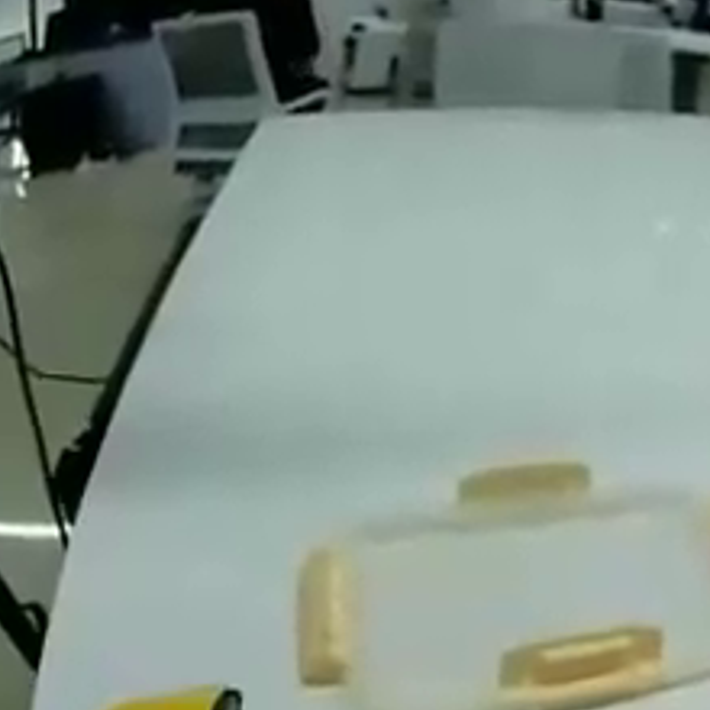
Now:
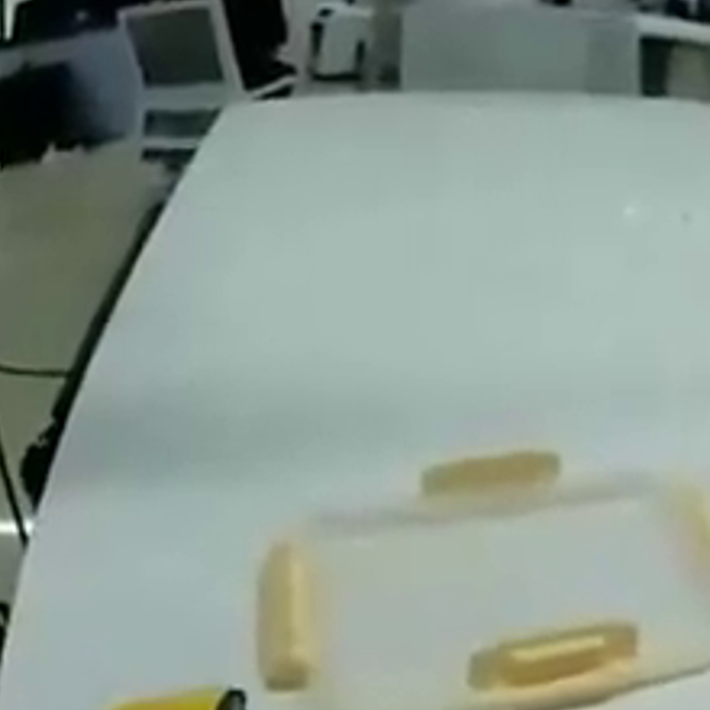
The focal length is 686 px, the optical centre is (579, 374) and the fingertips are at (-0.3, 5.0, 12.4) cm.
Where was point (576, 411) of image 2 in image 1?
[606, 425]
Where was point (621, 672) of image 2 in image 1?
[645, 674]
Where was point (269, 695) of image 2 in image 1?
[304, 691]
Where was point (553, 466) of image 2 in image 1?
[583, 477]
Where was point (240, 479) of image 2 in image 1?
[279, 486]
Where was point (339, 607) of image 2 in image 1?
[374, 609]
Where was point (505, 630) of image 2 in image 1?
[534, 632]
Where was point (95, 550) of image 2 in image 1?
[136, 552]
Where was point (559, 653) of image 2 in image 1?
[587, 654]
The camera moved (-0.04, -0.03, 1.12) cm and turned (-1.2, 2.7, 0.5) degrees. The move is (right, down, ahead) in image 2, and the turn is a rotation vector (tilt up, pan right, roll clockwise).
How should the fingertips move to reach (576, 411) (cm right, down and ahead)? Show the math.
Same point in image 1: (606, 425)
Lens distortion: small
Corrected for the turn = (606, 425) rotated by (1.2, -2.7, -0.5) degrees = (574, 410)
Parallax in x = 574 - 576 = -2 px, too small to triangulate
Estimated depth ≈ 38.4 cm
Right of the camera = (x - centre x) * depth / focal length = (576 - 579) * 38.4 / 686 = -0.2 cm
Down from the camera = (y - centre y) * depth / focal length = (411 - 374) * 38.4 / 686 = 2.1 cm
Offset = (right, down, depth) - fingertips = (-0.2, 2.1, 38.4) - (-0.3, 5.0, 12.4) = (0.1, -2.9, 26.0) cm
If I closed now, would that point be between the fingertips? no
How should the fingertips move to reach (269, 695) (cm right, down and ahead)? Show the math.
Same point in image 1: (304, 691)
Lens distortion: too large to triangulate
Estimated depth ≈ 21.7 cm
Right of the camera ≈ -11.6 cm
Down from the camera ≈ 12.0 cm
Offset = (right, down, depth) - fingertips = (-11.6, 12.0, 21.7) - (-0.3, 5.0, 12.4) = (-11.3, 7.0, 9.3) cm
If I closed now, would that point be between the fingertips? no
